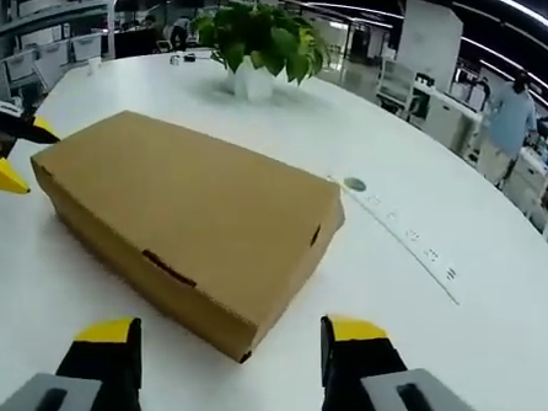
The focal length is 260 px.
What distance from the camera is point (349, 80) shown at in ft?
14.895

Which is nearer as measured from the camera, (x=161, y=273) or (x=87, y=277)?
(x=161, y=273)

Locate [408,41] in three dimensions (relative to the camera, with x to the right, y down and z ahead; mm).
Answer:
(2960, -3314, 4056)

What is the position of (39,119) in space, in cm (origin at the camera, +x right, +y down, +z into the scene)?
(-28.8, -11.2, 21.3)

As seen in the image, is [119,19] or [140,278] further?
[119,19]

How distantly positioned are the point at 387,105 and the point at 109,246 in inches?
139.69

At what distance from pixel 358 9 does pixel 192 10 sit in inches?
156.76

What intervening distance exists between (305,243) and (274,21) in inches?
23.78

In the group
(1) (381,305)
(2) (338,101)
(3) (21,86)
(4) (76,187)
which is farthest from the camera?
(3) (21,86)

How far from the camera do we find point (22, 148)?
0.354 m

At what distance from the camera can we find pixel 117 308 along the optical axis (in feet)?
0.616

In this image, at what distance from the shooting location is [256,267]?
0.146 metres

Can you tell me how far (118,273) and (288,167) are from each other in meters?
0.192

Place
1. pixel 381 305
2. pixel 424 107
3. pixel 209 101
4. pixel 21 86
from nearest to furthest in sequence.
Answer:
pixel 381 305 < pixel 209 101 < pixel 21 86 < pixel 424 107

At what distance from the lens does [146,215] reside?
0.161 metres

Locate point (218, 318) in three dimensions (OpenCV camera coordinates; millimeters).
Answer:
(-30, 65, 136)

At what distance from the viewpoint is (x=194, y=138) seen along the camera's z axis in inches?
10.15

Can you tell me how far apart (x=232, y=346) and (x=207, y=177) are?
0.132 m

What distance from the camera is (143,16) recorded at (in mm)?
4339

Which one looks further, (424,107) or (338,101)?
(424,107)

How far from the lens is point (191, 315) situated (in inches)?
6.31

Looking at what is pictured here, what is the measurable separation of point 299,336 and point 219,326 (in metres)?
0.093

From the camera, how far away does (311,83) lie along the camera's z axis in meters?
1.010
